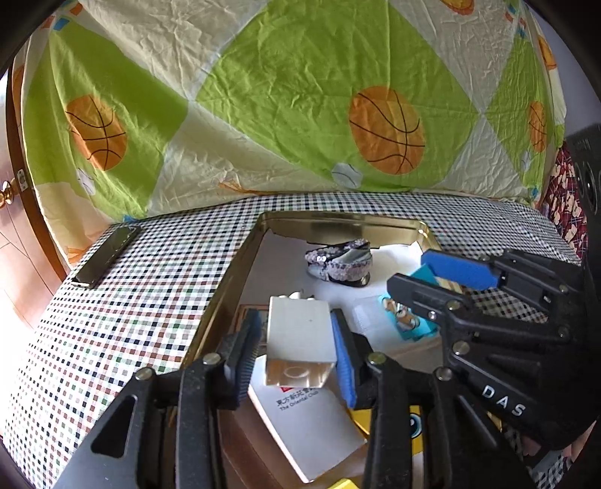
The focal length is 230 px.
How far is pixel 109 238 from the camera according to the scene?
0.330 metres

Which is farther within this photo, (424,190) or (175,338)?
(424,190)

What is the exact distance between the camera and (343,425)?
0.324 feet

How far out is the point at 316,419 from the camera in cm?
10.0

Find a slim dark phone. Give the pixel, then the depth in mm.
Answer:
[109,256], 286 mm

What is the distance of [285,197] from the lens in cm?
40.7

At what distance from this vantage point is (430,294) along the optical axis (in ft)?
0.335

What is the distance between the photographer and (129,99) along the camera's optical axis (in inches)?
9.24

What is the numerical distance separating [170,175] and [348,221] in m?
0.306

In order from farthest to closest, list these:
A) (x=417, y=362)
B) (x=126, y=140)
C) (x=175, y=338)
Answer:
(x=126, y=140), (x=175, y=338), (x=417, y=362)

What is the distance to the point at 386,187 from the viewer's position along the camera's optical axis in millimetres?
408

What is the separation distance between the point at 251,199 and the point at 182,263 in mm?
188

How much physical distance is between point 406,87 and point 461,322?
0.384 metres

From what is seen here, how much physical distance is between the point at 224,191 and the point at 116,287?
245mm

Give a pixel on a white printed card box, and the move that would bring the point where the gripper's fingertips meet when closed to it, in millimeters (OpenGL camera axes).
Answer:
(312, 421), offset (10, -53, 31)

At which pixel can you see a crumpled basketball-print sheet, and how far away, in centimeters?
(293, 105), 29.1 centimeters

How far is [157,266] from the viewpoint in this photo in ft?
0.892

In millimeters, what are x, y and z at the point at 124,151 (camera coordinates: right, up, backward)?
(-294, 183, -286)

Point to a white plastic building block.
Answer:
(301, 331)

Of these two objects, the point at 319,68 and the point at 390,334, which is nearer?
the point at 390,334

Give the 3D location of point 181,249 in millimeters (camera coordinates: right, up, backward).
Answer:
(-160, 12, -302)
